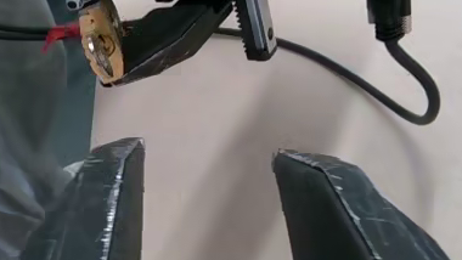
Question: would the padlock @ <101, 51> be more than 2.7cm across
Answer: no

